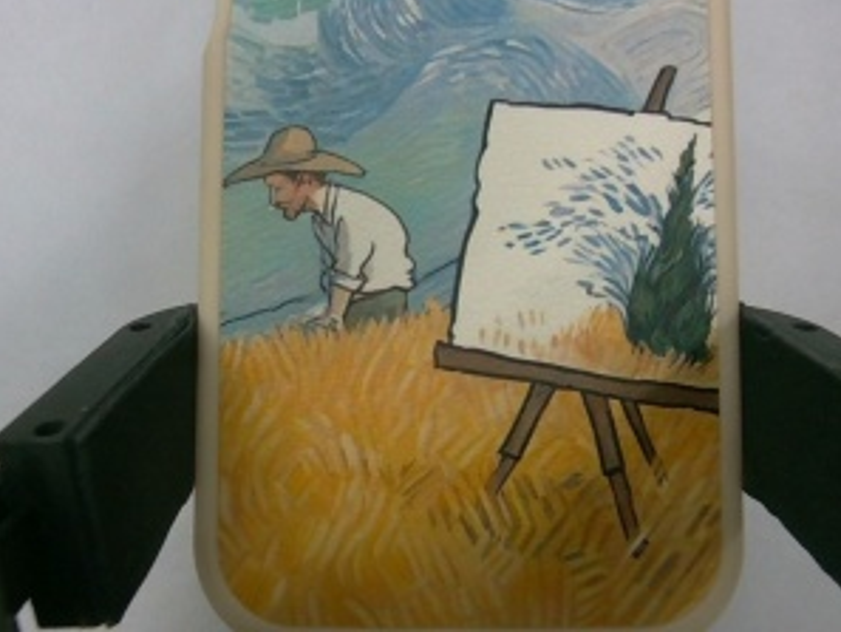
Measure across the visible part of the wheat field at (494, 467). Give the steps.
True span ≈ 6.6 cm
Endpoints: (219, 467), (717, 467)
Apparent span = 717 - 219 = 498 px
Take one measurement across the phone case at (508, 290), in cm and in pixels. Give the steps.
True span ≈ 7.2 cm
Endpoints: (205, 290), (734, 290)
Apparent span = 734 - 205 = 529 px
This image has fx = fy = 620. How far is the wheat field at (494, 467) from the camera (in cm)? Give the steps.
Depth = focal length × true span / apparent span = 620 × 6.6 / 498 = 8.2 cm
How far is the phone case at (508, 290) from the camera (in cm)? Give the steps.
Depth = focal length × true span / apparent span = 620 × 7.2 / 529 = 8.4 cm
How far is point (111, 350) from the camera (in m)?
0.08
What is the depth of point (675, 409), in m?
0.08
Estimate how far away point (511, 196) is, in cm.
8.2
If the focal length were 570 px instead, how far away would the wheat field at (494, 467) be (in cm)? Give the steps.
Depth = focal length × true span / apparent span = 570 × 6.6 / 498 = 7.6 cm
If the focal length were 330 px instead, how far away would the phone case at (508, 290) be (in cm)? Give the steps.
Depth = focal length × true span / apparent span = 330 × 7.2 / 529 = 4.5 cm
